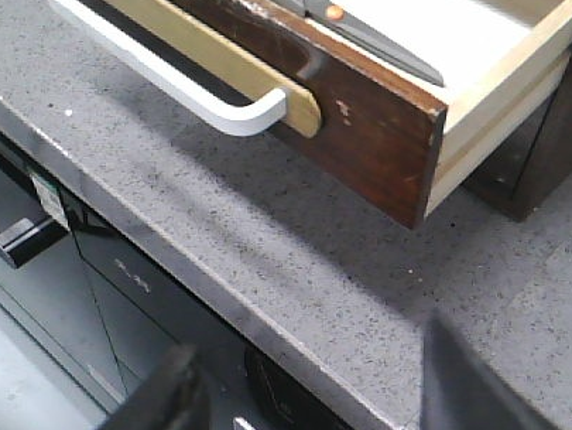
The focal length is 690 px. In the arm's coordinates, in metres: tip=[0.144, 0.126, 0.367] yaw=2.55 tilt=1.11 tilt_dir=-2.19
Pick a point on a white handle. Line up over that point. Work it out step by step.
White handle: at (250, 119)
Where the gripper would land: below the picture
Offset right in the picture ≈ -0.025 m
Offset up in the picture ≈ 0.192 m
Picture right, in the arm's axes = (cos(yaw), sin(yaw)) = (cos(2.55), sin(2.55)) = (-0.830, 0.558)
Picture up, in the arm's axes = (-sin(yaw), cos(yaw)) = (-0.558, -0.830)
Move = offset right × picture right + offset up × picture up = -0.025 × (-0.830, 0.558) + 0.192 × (-0.558, -0.830) = (-0.086, -0.173) m
Target = tip + move = (0.144, 0.126) + (-0.086, -0.173) = (0.058, -0.047) m
Length of the move = √((-0.086)² + (-0.173)²) = 0.193 m
Lined up before the move (within 0.02 m)? 0.193 ≥ 0.02, so no
